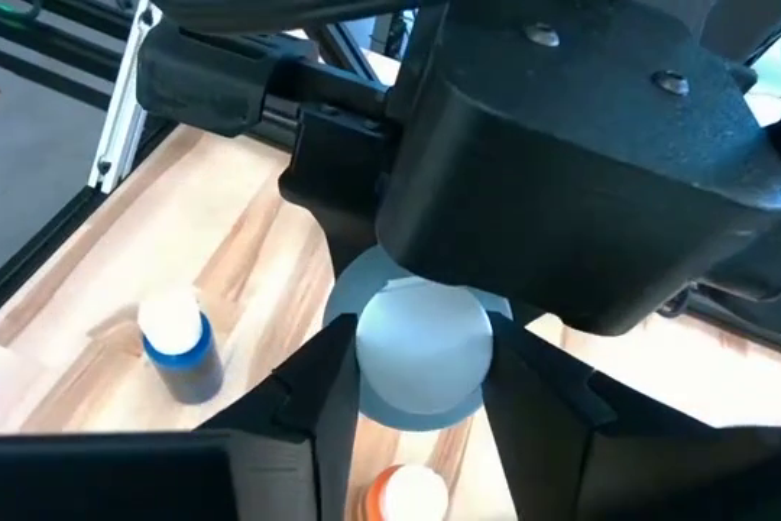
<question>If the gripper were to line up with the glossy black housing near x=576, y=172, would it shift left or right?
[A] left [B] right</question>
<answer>B</answer>
